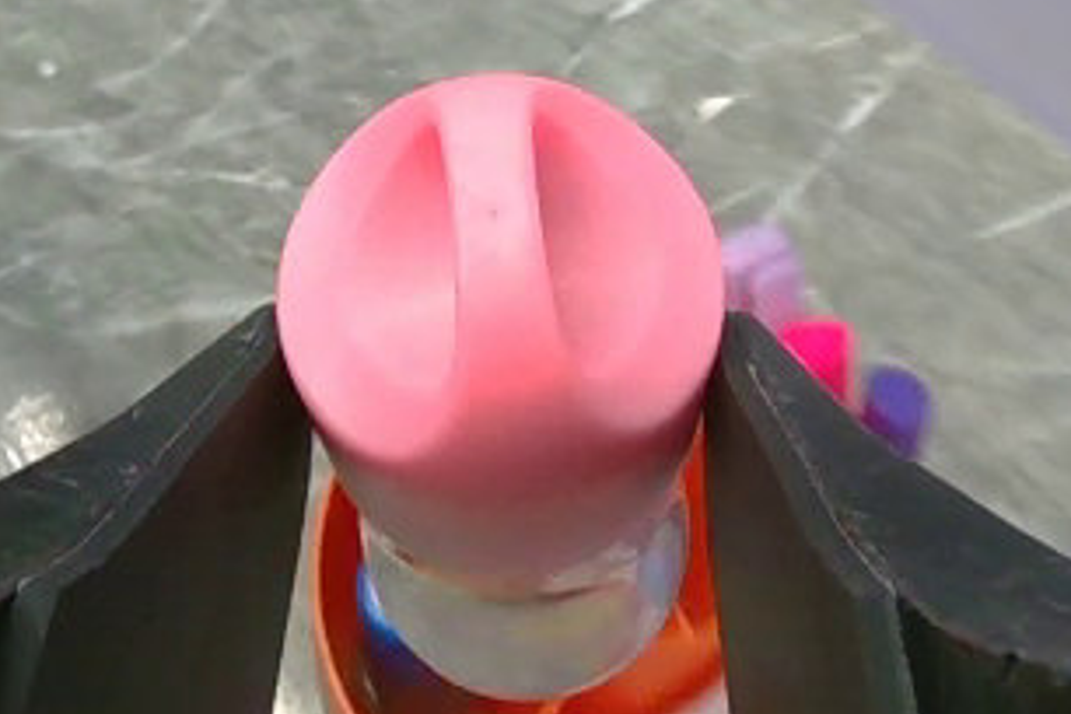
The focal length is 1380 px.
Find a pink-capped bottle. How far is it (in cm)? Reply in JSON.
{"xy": [498, 278], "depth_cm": 11.3}
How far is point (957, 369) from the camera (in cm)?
47.0
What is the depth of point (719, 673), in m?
0.315
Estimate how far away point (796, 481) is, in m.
0.095
